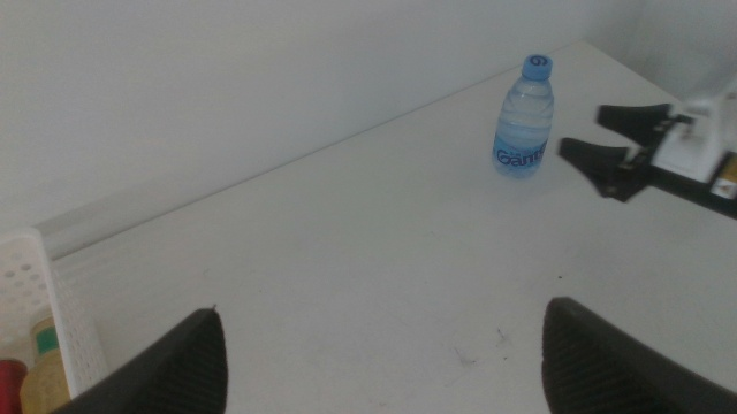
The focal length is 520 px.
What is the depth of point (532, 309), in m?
0.566
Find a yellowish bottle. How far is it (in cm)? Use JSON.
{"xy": [44, 390], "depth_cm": 46.7}
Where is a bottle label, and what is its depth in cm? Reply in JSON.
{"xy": [521, 159], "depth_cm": 65.1}
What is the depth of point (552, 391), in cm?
11.4
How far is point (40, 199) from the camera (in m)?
0.599
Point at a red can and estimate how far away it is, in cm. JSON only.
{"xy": [14, 372], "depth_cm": 49.6}
